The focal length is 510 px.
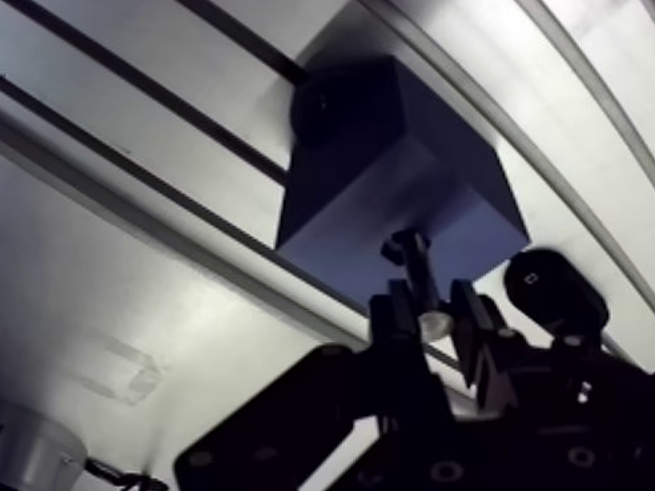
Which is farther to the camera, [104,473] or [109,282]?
[104,473]

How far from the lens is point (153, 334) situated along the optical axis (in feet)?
1.132

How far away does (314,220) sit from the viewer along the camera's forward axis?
0.627 feet

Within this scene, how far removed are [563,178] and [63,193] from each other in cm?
28.1

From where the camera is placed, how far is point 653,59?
0.662ft

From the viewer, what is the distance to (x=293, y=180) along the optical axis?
22.9 centimetres

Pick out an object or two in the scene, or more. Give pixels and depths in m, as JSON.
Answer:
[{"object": "block", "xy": [390, 168], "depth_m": 0.175}]

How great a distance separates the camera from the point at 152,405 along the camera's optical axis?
416mm

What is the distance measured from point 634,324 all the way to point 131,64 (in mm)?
381

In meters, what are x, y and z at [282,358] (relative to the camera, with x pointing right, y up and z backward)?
(-0.032, -0.080, -0.357)

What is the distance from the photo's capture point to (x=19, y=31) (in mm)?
205

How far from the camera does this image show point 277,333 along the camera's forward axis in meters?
0.337

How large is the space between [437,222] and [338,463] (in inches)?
14.56

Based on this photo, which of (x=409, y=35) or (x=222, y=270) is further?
(x=222, y=270)

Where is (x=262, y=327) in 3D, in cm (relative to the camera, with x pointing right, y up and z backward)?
(-4.3, -5.5, -33.4)

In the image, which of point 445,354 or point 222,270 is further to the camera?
point 445,354

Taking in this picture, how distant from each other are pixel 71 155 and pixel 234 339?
0.542 feet

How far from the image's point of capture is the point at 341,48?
215mm
